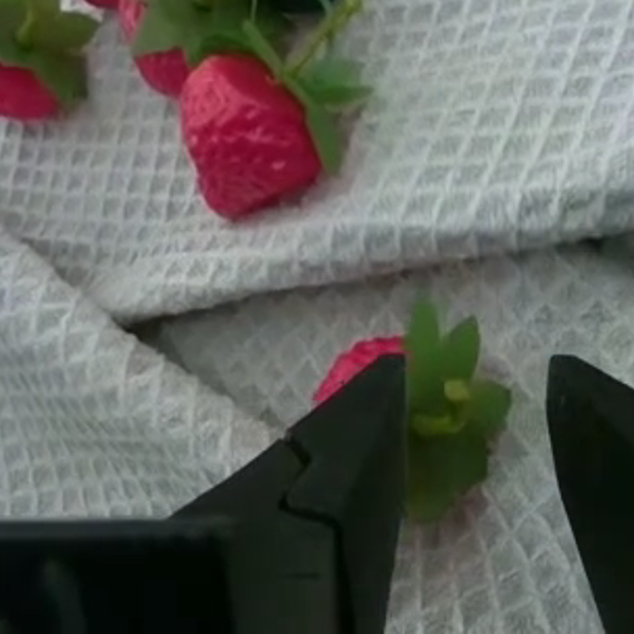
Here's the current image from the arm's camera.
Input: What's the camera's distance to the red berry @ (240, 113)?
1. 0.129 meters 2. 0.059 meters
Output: 1
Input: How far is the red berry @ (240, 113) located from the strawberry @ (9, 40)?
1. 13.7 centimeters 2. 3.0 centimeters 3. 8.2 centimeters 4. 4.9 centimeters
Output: 3
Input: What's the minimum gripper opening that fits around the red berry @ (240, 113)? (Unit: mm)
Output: 24 millimeters
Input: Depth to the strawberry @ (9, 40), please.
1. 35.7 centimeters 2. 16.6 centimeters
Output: 2
